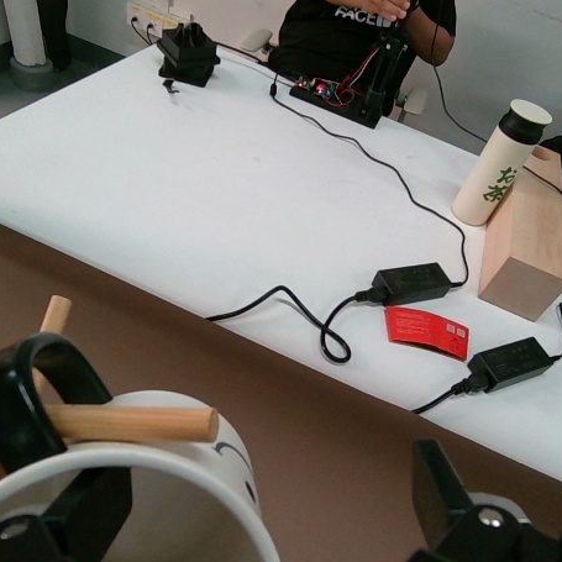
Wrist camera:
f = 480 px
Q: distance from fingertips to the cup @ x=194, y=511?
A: 3.9 centimeters
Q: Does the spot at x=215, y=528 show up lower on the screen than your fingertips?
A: yes
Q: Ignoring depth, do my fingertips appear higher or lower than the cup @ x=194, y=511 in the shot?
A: higher
